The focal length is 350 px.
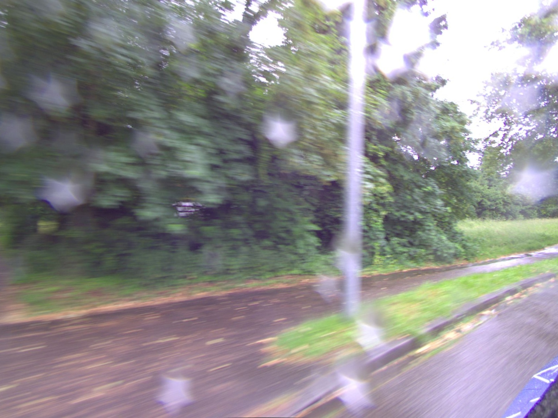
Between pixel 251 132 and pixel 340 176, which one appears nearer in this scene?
pixel 340 176

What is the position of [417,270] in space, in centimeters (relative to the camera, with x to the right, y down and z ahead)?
(511, 219, 1301)

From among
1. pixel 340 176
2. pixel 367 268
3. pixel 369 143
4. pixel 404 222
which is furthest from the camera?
pixel 404 222

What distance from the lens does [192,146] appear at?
6292mm

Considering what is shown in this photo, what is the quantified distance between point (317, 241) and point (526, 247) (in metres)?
18.2

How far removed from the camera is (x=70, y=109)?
20.3 feet

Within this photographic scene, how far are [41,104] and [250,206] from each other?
6.76 metres

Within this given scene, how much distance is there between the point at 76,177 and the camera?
261 inches

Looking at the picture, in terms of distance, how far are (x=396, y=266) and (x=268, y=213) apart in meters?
5.95

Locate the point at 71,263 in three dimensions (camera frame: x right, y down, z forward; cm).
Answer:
(-481, 121, 785)

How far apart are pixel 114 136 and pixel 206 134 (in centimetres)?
179

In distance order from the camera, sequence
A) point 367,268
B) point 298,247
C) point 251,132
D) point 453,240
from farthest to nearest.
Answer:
1. point 453,240
2. point 367,268
3. point 298,247
4. point 251,132

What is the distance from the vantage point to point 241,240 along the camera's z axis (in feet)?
36.0

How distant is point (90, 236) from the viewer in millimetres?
8613

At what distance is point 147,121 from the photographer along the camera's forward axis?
6700 millimetres

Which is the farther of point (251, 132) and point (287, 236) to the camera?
point (287, 236)

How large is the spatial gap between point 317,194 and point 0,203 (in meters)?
14.5

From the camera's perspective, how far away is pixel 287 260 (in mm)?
9647

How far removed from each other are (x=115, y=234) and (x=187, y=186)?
3.59 meters

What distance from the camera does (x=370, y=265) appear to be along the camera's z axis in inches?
502

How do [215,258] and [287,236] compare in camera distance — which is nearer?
[215,258]

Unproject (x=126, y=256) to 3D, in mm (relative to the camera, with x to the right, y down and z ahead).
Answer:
(-3750, 1132, 8363)

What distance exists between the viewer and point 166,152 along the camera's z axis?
20.3 ft
